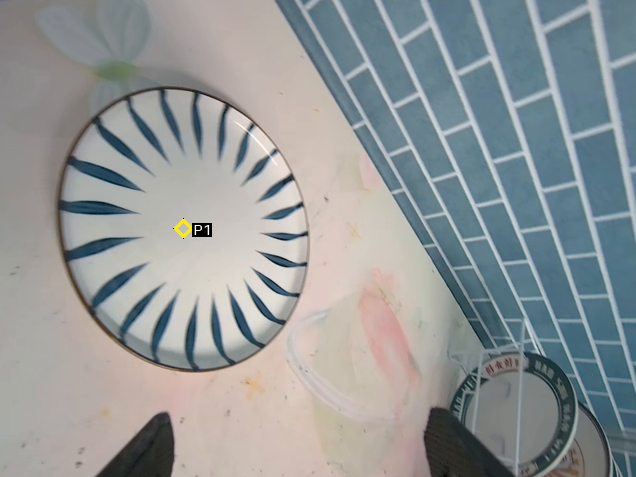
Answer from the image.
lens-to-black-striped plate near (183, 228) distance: 25.5 centimeters
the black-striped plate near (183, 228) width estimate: 20.4 centimeters
